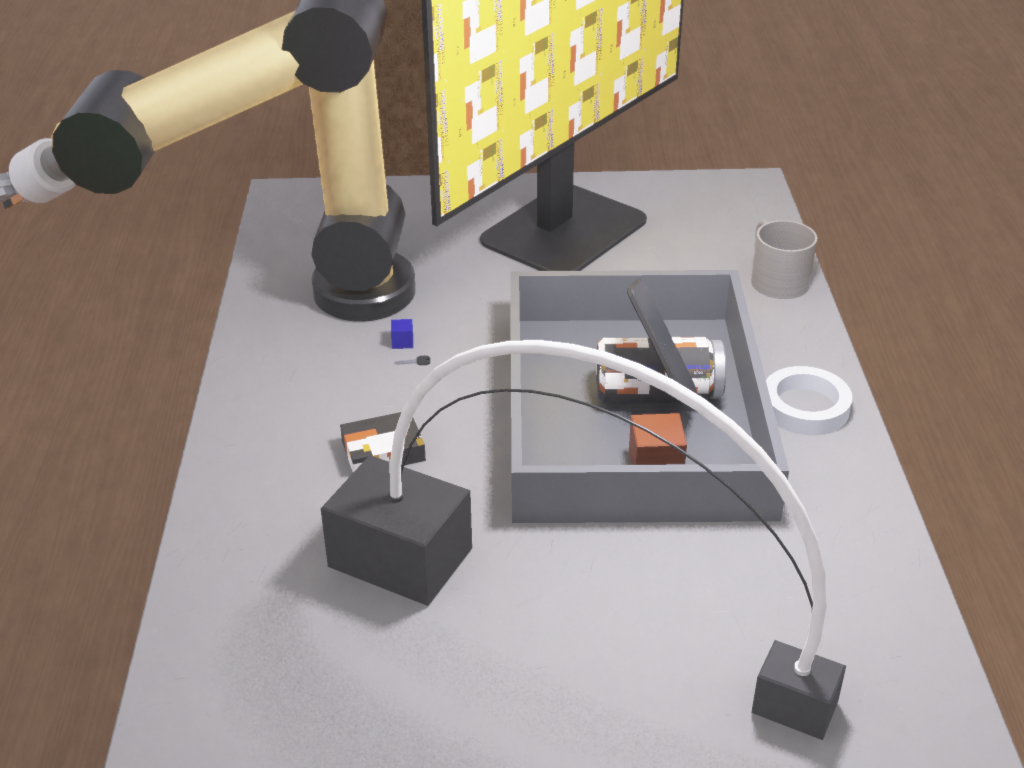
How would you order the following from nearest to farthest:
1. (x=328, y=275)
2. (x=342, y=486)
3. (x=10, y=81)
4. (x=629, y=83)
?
(x=342, y=486)
(x=328, y=275)
(x=629, y=83)
(x=10, y=81)

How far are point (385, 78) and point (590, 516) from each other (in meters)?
1.706

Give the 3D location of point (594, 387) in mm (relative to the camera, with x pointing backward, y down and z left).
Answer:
(-1663, 4, -104)

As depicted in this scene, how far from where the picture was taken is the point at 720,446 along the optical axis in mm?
1571

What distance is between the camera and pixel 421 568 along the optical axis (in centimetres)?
134.2

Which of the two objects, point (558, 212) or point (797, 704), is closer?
point (797, 704)

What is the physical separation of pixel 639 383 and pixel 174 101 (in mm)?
645

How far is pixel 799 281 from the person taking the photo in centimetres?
181.0

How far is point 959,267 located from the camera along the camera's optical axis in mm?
3095

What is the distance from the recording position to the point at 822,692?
3.980 feet

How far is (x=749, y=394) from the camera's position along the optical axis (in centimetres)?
160.0

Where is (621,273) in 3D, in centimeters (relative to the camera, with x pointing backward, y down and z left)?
(-173.9, -14.5, -14.4)

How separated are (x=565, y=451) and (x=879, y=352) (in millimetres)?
1465

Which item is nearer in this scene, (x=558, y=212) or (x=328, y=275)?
(x=328, y=275)

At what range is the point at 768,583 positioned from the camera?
1399 mm

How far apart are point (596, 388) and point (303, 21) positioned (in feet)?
1.855

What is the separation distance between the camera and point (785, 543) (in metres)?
1.446
